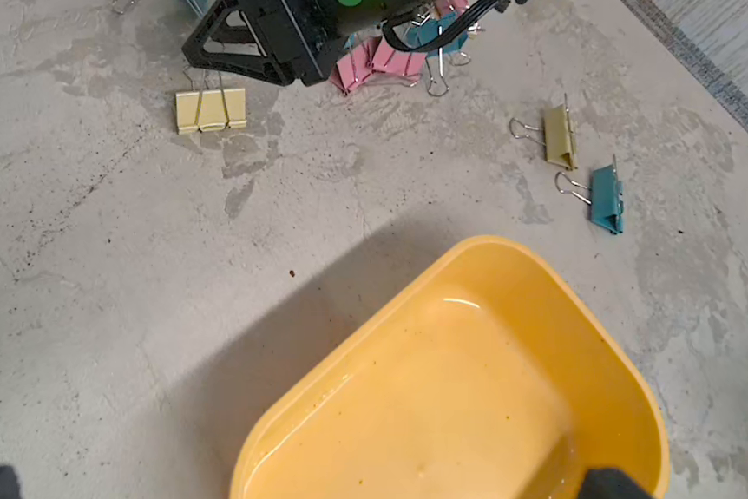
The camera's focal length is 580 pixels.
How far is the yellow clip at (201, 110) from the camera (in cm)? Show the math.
Physical size ≈ 4.9 cm
Opposite edges: (176, 112), (245, 108)
Size in the image = √((245 - 176)² + (112 - 108)²) = 69 px
Depth = focal length · physical size / size in the image = 580 · 4.9 / 69 = 41.2 cm
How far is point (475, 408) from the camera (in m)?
0.373
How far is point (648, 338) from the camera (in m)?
0.443
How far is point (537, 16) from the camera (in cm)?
60.4
